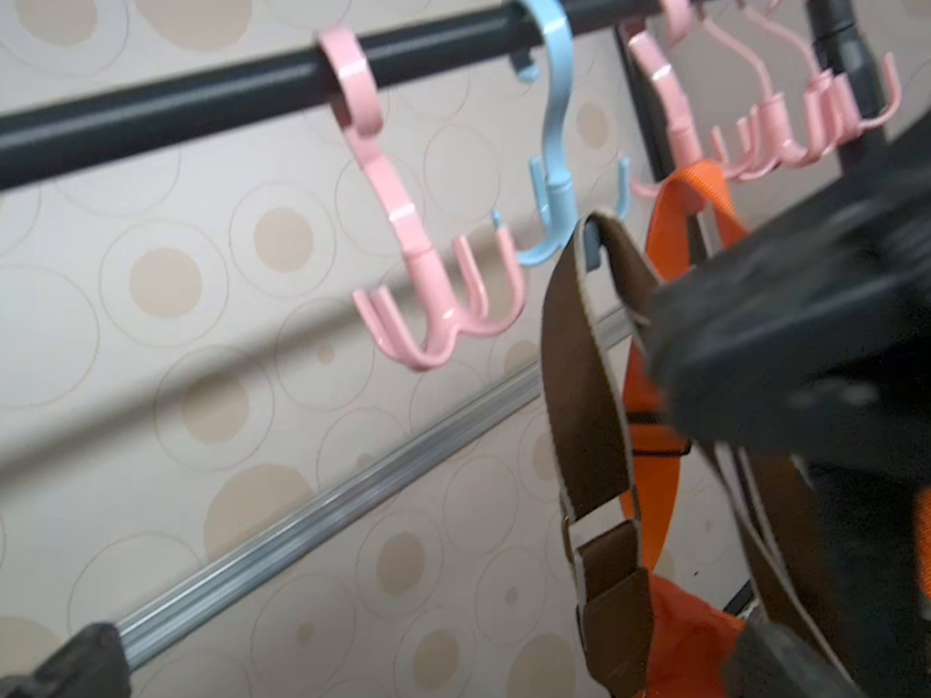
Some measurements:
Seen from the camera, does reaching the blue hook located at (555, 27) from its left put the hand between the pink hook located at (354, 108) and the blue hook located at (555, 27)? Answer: Yes
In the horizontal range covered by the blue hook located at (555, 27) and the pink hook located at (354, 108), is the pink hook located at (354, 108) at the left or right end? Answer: Left
